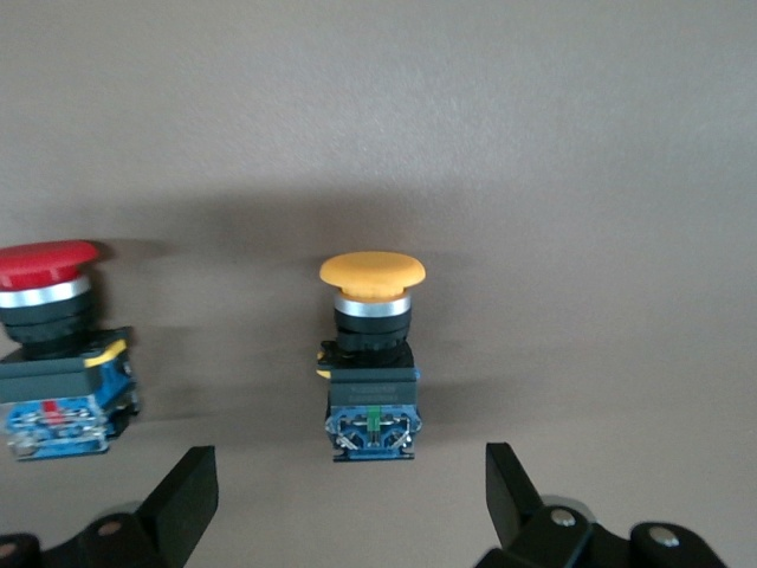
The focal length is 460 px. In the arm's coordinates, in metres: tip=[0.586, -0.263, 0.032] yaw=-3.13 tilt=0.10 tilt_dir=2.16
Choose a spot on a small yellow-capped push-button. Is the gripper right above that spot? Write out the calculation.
Small yellow-capped push-button: at (369, 277)
Spot straight below the gripper: (351, 435)
Gap right in the picture ≈ 0.008 m
Gap up in the picture ≈ 0.062 m
Picture right, in the arm's axes = (cos(yaw), sin(yaw)) = (cos(-3.13), sin(-3.13)) = (-1.000, -0.012)
Picture up, in the arm's axes = (-sin(yaw), cos(yaw)) = (0.012, -1.000)
Move = gap right × picture right + gap up × picture up = 0.008 × (-1.000, -0.012) + 0.062 × (0.012, -1.000) = (-0.007, -0.062) m
Goal = tip + move = (0.586, -0.263) + (-0.007, -0.062) = (0.579, -0.325) m
Distance to move = √((-0.007)² + (-0.062)²) = 0.062 m
Lined up (within 0.02 m)? 0.062 ≥ 0.02, so no
